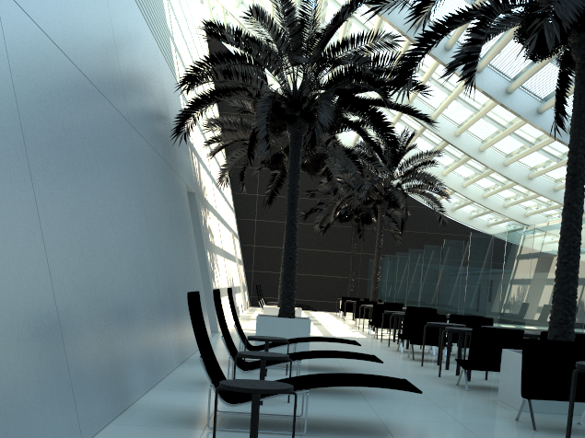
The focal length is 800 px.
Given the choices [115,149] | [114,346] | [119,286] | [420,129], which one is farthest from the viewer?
[420,129]

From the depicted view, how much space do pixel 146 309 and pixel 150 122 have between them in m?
4.46

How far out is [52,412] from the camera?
17.0 ft

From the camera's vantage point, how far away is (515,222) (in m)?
36.7

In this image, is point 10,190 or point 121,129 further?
point 121,129

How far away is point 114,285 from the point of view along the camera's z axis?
26.2ft

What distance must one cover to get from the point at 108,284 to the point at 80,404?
197cm

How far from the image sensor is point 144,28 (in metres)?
14.7

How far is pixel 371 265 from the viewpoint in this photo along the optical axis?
37.4 m

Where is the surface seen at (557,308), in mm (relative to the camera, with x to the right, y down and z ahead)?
(3164, 1051, 9469)

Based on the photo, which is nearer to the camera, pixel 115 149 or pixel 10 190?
pixel 10 190

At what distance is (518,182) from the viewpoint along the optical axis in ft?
90.3

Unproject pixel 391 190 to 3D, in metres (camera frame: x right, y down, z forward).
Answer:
(3.36, -0.91, 27.77)

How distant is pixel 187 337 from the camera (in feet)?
42.4

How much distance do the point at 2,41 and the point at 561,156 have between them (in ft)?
71.4

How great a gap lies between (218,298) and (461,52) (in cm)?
486

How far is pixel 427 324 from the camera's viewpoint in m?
13.8

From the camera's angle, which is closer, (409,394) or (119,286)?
(119,286)

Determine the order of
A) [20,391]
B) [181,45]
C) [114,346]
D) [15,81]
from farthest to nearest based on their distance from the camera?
[181,45] > [114,346] > [15,81] > [20,391]

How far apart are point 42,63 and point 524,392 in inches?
216

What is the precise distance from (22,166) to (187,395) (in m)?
3.68

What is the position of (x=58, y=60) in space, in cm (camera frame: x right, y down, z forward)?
(-204, -135, 752)

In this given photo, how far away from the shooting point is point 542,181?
1084 inches
